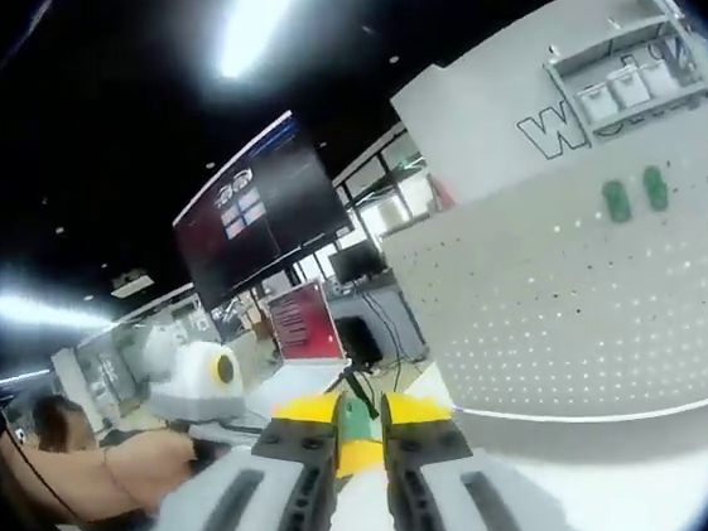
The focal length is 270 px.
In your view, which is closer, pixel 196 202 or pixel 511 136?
pixel 196 202

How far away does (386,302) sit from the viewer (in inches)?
99.03

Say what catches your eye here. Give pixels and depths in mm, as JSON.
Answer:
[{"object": "dark display screen", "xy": [264, 211], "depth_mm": 645}, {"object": "red sign", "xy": [307, 324], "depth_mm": 768}]

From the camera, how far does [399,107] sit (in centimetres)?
265.0

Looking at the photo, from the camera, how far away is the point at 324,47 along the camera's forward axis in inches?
63.33

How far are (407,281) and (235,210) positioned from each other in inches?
20.41

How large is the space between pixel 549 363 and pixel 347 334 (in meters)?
2.408

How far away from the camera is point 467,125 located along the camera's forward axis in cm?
224.6

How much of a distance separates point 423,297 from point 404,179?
12.534 feet

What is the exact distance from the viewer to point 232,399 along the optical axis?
178 millimetres

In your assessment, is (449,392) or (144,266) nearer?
(449,392)

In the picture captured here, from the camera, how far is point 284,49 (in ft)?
4.871

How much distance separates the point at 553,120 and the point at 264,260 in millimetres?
2634

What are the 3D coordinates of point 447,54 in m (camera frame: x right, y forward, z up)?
(0.966, 2.021, 2.216)

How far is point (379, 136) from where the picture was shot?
3.682m

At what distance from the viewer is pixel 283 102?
7.009ft

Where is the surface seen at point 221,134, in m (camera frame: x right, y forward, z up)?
(-1.282, 2.128, 1.271)

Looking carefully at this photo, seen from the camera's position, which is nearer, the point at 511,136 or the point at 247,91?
the point at 247,91
